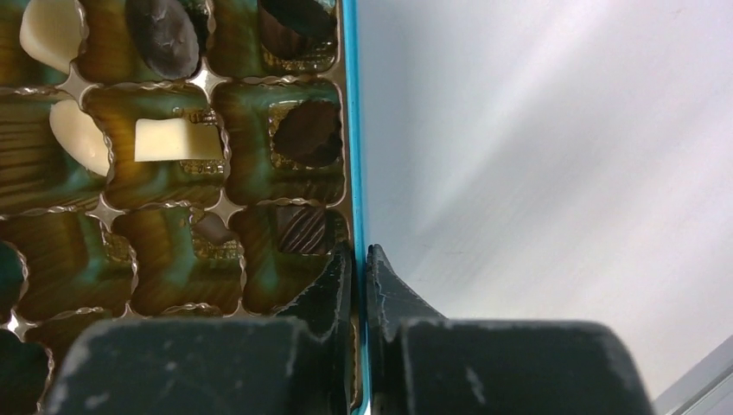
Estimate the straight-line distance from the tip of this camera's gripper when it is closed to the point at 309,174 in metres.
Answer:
0.039

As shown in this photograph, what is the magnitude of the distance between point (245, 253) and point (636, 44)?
0.631 feet

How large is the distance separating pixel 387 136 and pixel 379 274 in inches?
3.34

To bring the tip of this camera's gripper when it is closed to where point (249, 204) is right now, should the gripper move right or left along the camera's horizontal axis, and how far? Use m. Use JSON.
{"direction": "left", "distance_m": 0.046}

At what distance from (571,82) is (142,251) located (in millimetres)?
202

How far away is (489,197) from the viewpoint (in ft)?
0.591

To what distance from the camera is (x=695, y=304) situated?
195mm

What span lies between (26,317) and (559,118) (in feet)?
0.792

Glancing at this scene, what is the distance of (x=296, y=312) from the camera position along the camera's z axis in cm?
8.1

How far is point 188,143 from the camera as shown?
146mm

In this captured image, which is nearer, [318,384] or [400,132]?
[318,384]

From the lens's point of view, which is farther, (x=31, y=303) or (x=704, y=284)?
(x=704, y=284)

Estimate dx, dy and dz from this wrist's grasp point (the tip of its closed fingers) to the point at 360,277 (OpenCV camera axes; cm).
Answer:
(0.0, 0.3, -4.0)

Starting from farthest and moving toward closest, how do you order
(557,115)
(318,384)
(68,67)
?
(557,115) → (68,67) → (318,384)

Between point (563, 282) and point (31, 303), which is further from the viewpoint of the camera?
point (563, 282)

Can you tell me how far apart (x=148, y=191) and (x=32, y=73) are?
0.199ft

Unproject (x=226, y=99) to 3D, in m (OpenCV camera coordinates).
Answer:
(-0.055, -0.044, 0.149)

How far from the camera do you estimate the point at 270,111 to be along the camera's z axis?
0.509 ft

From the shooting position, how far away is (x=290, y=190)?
6.16 inches

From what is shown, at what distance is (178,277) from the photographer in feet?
0.529

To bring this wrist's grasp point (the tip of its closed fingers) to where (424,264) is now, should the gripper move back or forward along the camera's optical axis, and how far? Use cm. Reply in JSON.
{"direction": "forward", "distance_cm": 3.9}

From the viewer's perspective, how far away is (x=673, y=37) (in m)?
0.162

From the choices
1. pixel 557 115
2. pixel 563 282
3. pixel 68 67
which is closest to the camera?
pixel 68 67

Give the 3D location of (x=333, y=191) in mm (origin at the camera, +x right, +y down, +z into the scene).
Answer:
(-13, -7, 155)

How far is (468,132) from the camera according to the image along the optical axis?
17.2 centimetres

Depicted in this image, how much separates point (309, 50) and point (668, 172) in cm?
17.6

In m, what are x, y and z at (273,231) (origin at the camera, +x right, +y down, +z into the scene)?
(-0.038, 0.009, 0.158)
